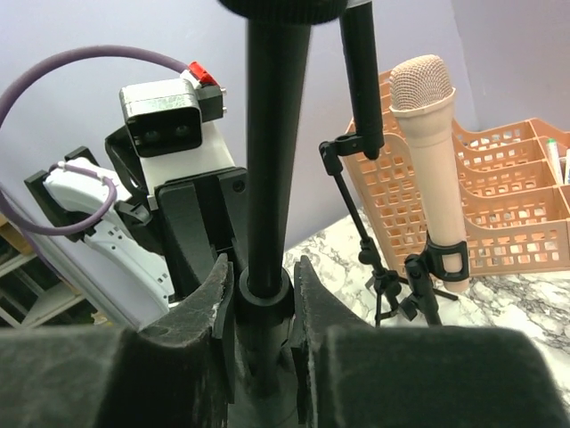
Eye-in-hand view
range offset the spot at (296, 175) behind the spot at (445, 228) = 0.52 m
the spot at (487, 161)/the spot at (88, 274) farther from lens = the spot at (88, 274)
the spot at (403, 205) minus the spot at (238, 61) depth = -0.19 m
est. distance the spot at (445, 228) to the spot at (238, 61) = 0.57 m
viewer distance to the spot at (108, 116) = 0.68 m
